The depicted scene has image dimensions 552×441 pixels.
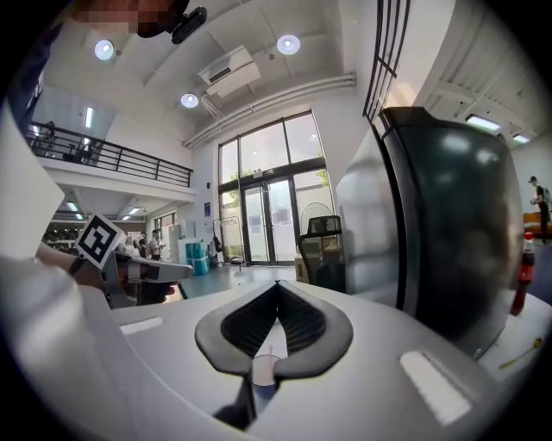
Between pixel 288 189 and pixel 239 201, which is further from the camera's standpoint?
pixel 239 201

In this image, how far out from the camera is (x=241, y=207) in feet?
12.590

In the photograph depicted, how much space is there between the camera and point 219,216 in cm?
415.1

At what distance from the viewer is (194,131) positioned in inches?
166.13

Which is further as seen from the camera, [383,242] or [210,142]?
[210,142]

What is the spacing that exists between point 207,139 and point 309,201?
4350 millimetres

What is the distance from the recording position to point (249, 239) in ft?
12.401

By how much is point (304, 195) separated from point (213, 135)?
12.767ft

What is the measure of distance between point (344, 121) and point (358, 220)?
3604 mm

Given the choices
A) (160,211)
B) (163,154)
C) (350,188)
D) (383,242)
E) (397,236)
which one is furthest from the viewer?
(160,211)

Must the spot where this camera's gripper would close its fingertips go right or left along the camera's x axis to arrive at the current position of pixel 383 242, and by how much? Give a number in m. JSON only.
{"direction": "right", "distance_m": 0.159}

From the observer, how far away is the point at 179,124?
3.622 meters

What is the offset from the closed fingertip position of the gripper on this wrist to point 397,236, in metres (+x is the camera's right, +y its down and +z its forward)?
(0.148, -0.031, 0.015)

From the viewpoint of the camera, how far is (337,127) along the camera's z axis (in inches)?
103.72

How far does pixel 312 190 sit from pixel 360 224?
3.053m

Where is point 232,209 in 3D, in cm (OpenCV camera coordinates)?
(-144.8, -26.2, 399.5)

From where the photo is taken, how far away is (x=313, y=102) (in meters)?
2.852

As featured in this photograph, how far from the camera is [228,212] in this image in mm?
4056

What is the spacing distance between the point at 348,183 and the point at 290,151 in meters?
3.557

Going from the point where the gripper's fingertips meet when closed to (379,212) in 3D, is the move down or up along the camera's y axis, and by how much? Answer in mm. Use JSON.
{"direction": "up", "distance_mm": 61}

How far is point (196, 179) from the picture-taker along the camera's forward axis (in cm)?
434.4

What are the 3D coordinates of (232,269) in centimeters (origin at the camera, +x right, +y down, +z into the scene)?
(-130.3, 146.5, 346.4)

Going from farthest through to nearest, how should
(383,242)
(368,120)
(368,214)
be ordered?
1. (368,120)
2. (368,214)
3. (383,242)

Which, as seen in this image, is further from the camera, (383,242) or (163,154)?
(163,154)

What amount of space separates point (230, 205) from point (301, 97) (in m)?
3.851

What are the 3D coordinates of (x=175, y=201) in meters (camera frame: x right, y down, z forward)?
(-3.966, -0.619, 4.262)

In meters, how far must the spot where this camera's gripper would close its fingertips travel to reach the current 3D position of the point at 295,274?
2.929
